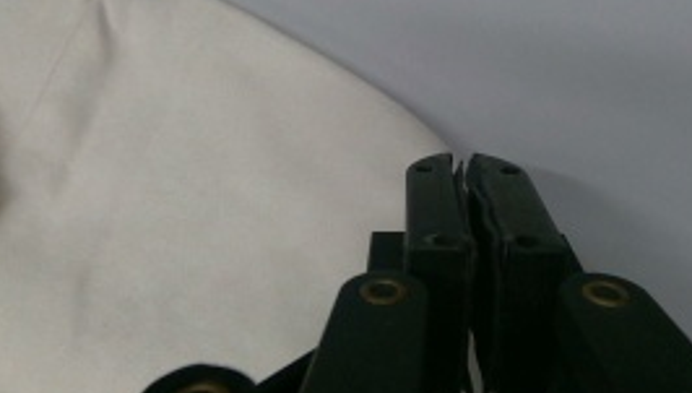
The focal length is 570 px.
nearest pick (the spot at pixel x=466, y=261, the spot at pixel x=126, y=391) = The spot at pixel x=466, y=261.
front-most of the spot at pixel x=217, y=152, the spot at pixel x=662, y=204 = The spot at pixel x=662, y=204.
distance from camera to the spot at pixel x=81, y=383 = 11.4 centimeters.
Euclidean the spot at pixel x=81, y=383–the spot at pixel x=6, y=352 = 1.9 centimeters.
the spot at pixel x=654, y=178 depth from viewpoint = 10.5 centimeters.
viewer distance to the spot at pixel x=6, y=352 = 12.0 centimeters.
